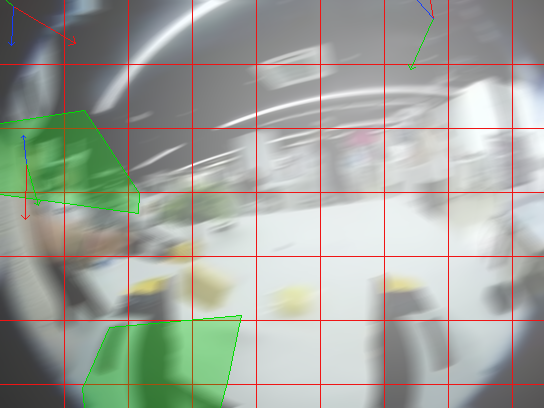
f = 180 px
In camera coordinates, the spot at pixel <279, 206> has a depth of 356 cm.
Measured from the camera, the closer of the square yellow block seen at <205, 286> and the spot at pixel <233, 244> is the square yellow block seen at <205, 286>.
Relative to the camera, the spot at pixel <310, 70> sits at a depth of 216 cm.
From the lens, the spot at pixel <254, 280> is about 51 cm away.
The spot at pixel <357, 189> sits 310 cm from the camera.
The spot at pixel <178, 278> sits 57 cm from the camera.
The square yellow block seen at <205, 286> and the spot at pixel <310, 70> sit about 294 cm from each other.
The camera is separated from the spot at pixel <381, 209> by 87 cm.
